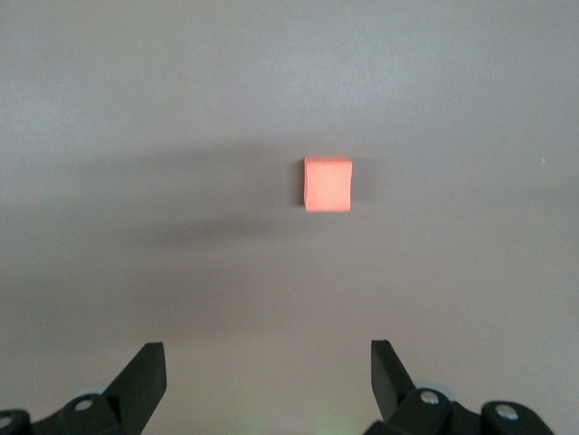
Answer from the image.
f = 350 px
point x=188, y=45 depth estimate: 0.46 m
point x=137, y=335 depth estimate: 0.59 m
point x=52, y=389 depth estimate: 0.62 m
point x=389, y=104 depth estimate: 0.48 m
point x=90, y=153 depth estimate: 0.50 m
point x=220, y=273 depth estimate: 0.56 m
